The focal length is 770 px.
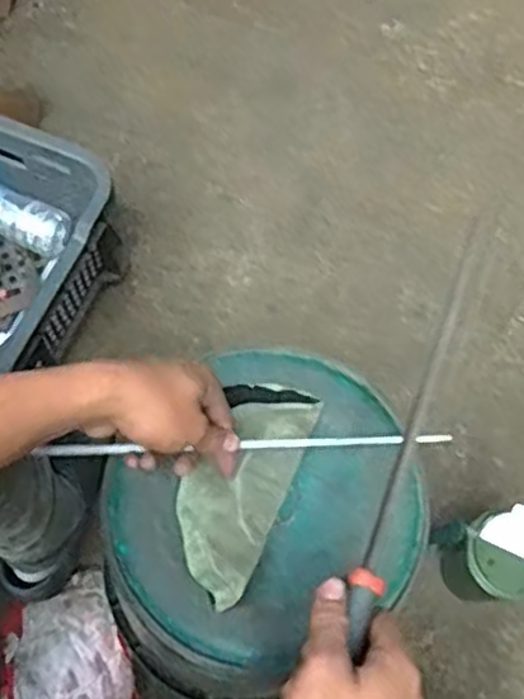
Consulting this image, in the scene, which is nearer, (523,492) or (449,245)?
(523,492)

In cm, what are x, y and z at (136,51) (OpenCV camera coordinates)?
(-19.5, -46.3, 116.8)

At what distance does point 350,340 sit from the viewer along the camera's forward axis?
3.263 feet

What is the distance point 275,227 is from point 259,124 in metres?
0.180

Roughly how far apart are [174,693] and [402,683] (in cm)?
49.1

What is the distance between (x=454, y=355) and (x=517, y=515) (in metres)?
0.301

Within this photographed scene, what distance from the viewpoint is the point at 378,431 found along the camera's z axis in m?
0.623

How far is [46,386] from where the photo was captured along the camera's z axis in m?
0.443

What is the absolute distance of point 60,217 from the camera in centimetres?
94.0

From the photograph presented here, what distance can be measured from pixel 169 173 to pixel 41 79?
25.1 centimetres

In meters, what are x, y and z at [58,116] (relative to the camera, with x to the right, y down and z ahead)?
(-0.297, -0.342, 1.106)

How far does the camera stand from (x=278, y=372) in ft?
2.099

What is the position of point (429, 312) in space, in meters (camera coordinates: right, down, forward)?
(0.231, -0.051, 1.052)

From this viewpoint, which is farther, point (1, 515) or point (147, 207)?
point (147, 207)

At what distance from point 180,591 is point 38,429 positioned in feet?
0.651

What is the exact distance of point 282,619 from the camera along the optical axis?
0.566 m

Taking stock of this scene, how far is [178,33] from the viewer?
46.61 inches

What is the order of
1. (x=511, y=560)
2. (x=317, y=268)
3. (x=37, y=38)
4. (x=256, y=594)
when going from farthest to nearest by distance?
1. (x=37, y=38)
2. (x=317, y=268)
3. (x=511, y=560)
4. (x=256, y=594)

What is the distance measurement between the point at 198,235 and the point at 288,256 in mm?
129

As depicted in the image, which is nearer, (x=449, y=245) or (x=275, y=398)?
(x=275, y=398)

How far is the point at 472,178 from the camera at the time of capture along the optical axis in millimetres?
1122

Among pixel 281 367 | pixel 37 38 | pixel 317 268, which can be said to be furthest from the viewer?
pixel 37 38

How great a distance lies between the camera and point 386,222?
1.093 metres
